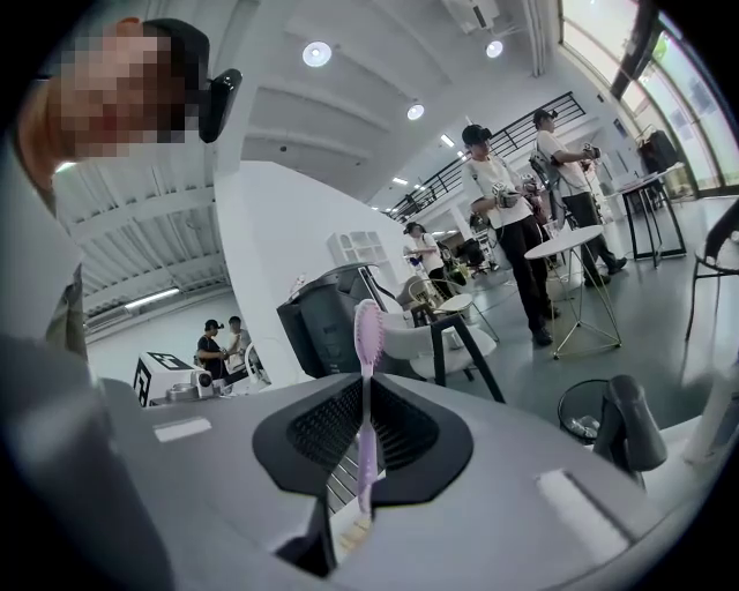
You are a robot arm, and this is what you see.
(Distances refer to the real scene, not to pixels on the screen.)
The vector from point (x=483, y=278) to point (x=441, y=139) has a length of 5.02 m.
The vector from point (x=286, y=290) to point (x=482, y=294) has a length of 3.01 m.
The vector from point (x=387, y=274) to point (x=230, y=174) has a length of 2.64 m.
Point (x=345, y=163) appears at a camera distance of 5.26 m.
